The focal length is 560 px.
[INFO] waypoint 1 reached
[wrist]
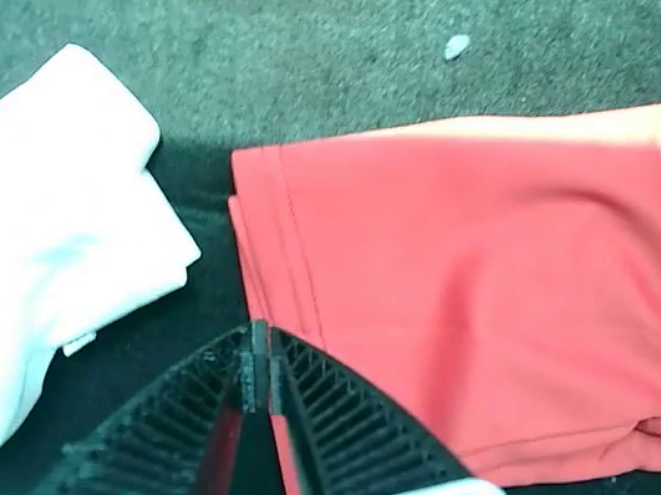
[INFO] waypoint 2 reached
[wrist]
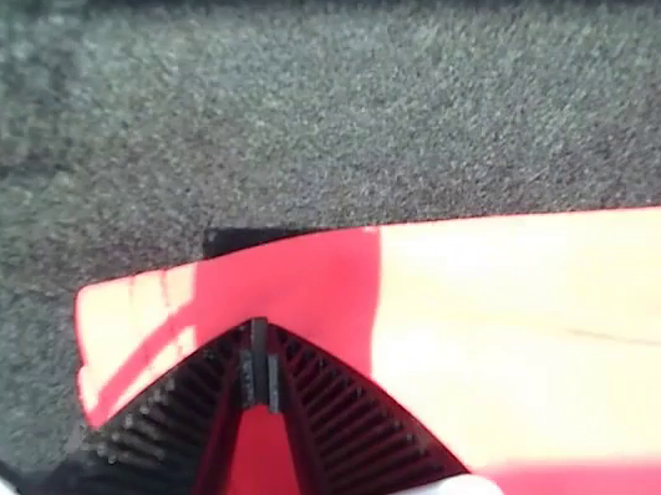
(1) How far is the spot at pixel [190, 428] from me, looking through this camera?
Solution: 0.095 metres.
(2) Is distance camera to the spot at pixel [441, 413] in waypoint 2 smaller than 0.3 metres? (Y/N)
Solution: Y.
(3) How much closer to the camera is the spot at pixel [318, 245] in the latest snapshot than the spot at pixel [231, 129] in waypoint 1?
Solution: 0.083 metres.
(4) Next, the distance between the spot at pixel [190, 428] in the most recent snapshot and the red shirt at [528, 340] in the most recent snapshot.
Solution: 0.086 metres.
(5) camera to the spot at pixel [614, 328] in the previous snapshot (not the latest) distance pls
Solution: 0.188 metres.
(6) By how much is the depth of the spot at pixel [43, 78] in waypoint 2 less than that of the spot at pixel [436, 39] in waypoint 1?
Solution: 0.094 metres.
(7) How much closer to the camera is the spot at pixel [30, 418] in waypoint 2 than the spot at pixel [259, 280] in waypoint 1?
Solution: 0.056 metres.
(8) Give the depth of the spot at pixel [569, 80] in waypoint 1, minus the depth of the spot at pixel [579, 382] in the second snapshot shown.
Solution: 0.076 metres.
